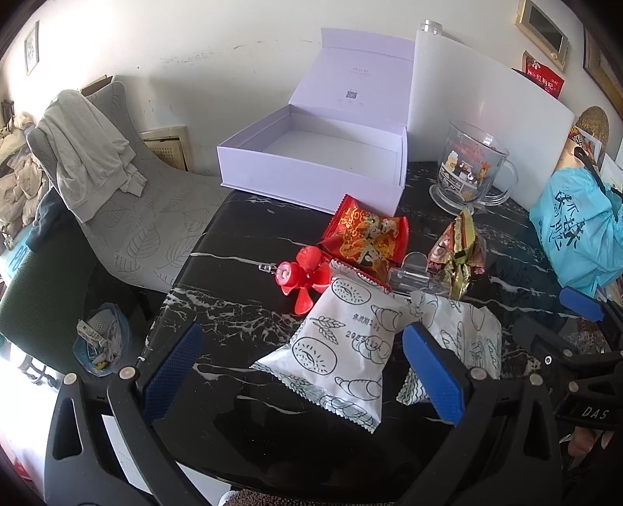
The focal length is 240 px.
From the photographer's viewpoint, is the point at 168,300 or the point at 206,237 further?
the point at 206,237

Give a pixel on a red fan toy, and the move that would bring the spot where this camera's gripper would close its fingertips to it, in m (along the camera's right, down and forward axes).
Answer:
(303, 278), offset (0.000, -0.013, 0.048)

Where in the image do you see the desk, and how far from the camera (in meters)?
(241, 311), 0.190 meters

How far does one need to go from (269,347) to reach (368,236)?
140 millimetres

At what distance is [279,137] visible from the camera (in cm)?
40.1

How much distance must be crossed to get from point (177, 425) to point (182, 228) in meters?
0.619

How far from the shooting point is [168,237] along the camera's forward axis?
615mm

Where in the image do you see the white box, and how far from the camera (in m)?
(312, 171), 0.241 m

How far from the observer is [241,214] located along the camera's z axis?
0.269m

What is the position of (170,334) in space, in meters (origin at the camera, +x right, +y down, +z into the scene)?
(-0.113, 0.071, 0.170)

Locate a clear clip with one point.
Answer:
(412, 273)

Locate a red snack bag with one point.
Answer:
(366,237)

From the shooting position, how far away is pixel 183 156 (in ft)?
2.688

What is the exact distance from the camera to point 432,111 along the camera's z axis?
0.310 meters

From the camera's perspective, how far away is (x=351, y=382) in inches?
4.76

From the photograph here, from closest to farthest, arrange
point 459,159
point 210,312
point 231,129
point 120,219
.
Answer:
point 210,312 < point 459,159 < point 120,219 < point 231,129

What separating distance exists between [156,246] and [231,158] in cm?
47.1

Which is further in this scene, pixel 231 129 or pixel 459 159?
pixel 231 129

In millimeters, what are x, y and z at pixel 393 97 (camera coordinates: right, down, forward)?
(168, -287, 362)

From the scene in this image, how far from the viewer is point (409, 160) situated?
37.9cm

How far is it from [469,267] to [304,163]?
18.9cm

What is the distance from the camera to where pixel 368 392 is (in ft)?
0.388
